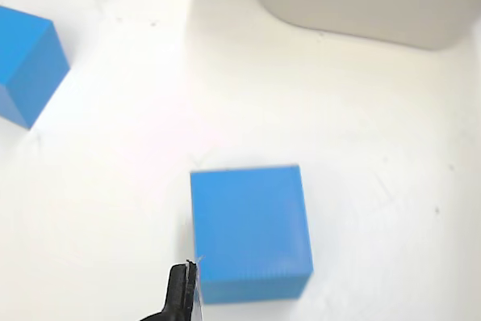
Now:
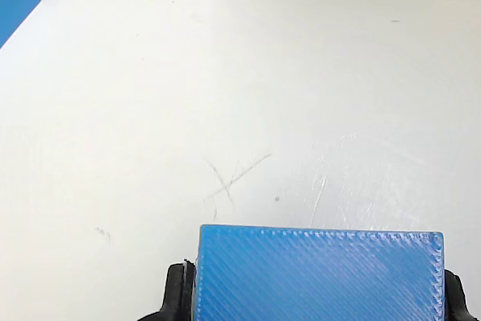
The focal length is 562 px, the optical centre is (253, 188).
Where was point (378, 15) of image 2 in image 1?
[258, 67]
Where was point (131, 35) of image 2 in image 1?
[123, 95]
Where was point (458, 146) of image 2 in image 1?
[307, 132]
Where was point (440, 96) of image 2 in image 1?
[295, 107]
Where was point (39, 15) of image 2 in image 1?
[65, 87]
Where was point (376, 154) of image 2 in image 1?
[261, 142]
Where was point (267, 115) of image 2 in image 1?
[201, 130]
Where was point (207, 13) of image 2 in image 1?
[163, 79]
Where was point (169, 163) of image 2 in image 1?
[153, 160]
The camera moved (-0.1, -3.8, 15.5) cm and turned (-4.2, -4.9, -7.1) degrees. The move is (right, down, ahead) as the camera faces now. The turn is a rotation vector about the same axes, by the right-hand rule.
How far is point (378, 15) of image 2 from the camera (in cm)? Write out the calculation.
Same point in image 1: (258, 67)
Lens distortion: too large to triangulate
Estimated depth ≈ 18.7 cm
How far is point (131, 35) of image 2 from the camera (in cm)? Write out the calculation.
Same point in image 1: (123, 95)
Lens distortion: too large to triangulate
Estimated depth ≈ 18.4 cm
